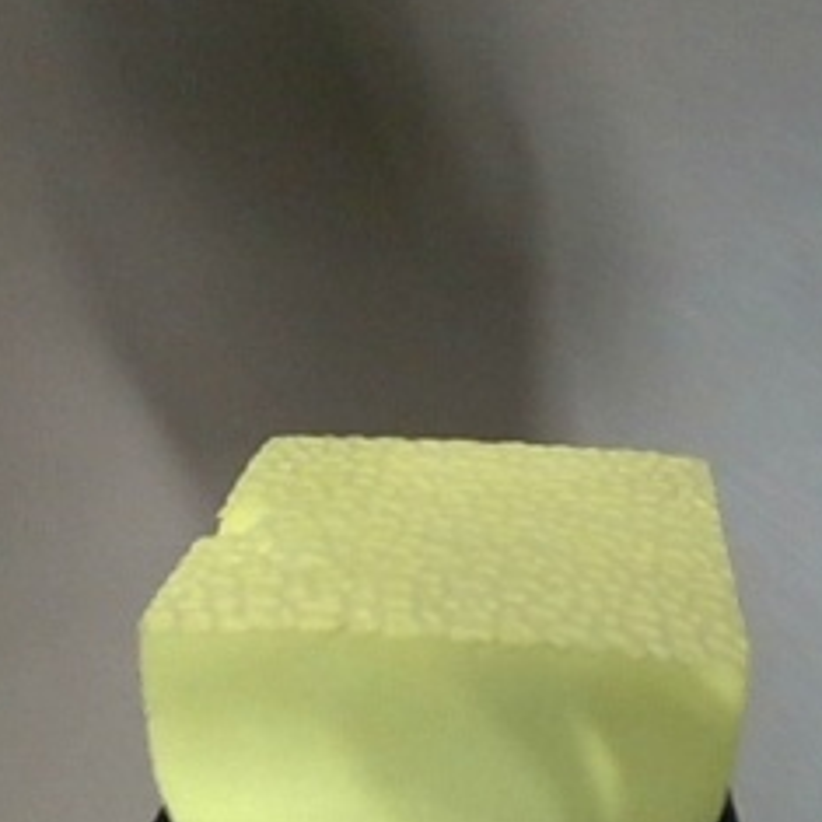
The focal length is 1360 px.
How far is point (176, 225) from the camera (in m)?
0.242
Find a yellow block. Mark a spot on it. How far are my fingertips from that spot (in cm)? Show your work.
Where the fingertips would meet: pixel (454, 817), depth: about 16.4 cm
Yellow block: pixel (445, 666), depth: about 12.8 cm
Ahead = object depth - fingertip depth = 12.8 - 16.4 = -3.6 cm
Right of the fingertips: about 0.2 cm
Down from the fingertips: about -2.7 cm
Total distance = sqrt(ahead^2 + right^2 + down^2) = sqrt((-3.6)^2 + 0.2^2 + (-2.7)^2) = 4.5 cm
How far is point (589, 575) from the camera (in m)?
0.143
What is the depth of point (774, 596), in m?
0.250
